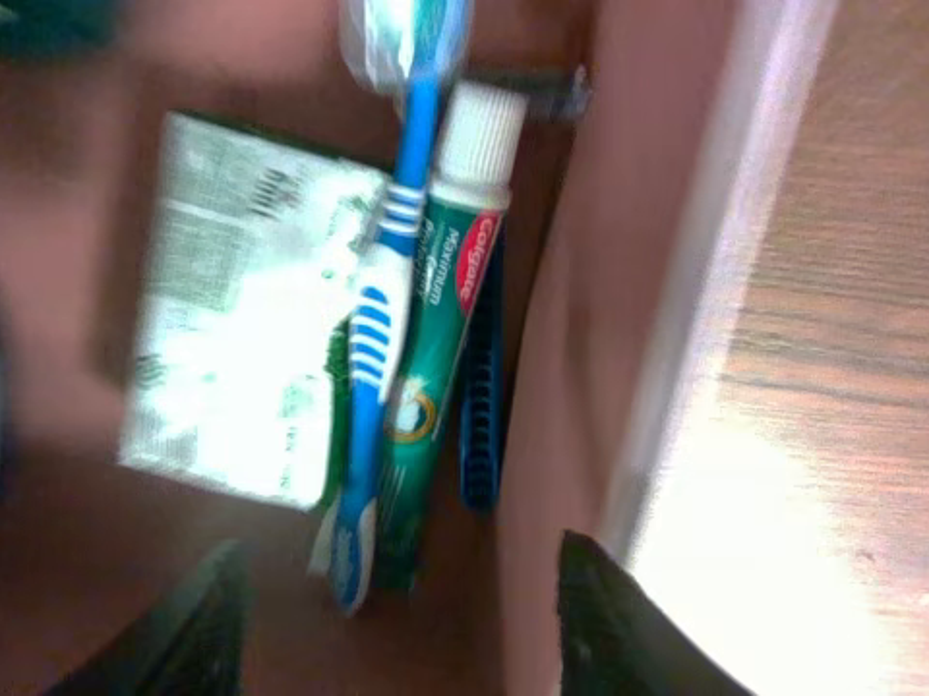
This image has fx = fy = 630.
Query: What is the two-direction offset between the gripper axis and the teal toothpaste tube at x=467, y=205, in centimetres? Roughly is fine.
Result: Right by 2 cm, up by 4 cm
Query: please estimate depth for the teal toothpaste tube
(Unit: centimetres) Roughly is fine.
Result: Approx. 13 cm
